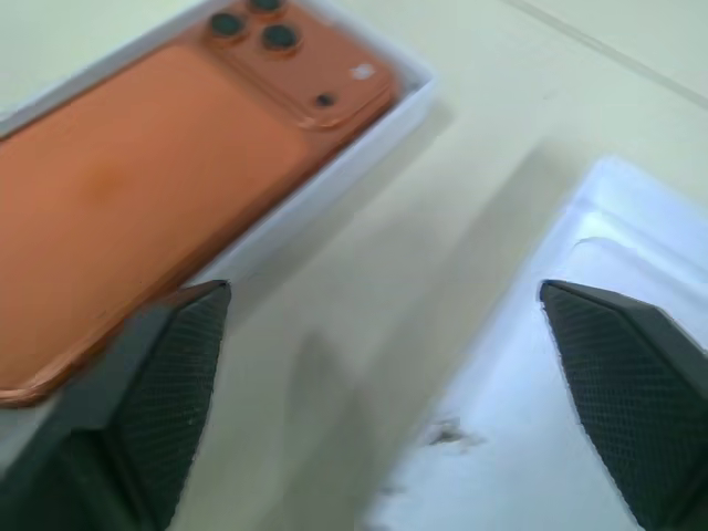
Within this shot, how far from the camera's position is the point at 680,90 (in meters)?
0.211

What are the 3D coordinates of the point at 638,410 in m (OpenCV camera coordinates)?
(0.046, 0.023, 0.069)

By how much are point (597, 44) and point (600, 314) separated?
0.667 feet

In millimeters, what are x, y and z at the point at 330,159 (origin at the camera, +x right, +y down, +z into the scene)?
(-6, -35, 147)

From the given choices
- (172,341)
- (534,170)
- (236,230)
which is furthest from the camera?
(534,170)

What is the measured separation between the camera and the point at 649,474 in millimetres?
66

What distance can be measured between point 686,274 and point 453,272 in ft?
0.293

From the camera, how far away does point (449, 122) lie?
185 mm

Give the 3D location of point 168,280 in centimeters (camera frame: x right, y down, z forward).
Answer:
(-4.8, 0.4, 11.6)

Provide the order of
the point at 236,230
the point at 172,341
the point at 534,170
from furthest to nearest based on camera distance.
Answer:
the point at 534,170 > the point at 236,230 > the point at 172,341

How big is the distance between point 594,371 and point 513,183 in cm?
11.0

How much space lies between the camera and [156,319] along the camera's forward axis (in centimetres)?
7.2

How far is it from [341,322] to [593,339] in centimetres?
7.8

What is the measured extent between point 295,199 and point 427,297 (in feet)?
0.180

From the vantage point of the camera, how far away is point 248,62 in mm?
157

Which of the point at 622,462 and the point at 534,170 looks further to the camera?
the point at 534,170

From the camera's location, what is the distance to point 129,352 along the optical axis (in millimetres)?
64

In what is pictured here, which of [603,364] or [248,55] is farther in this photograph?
[248,55]

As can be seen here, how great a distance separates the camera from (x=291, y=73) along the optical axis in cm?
15.5

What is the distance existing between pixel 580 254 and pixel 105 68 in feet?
0.613

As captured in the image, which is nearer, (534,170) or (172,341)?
(172,341)

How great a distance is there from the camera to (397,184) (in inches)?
6.67

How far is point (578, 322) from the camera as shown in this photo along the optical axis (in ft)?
0.285
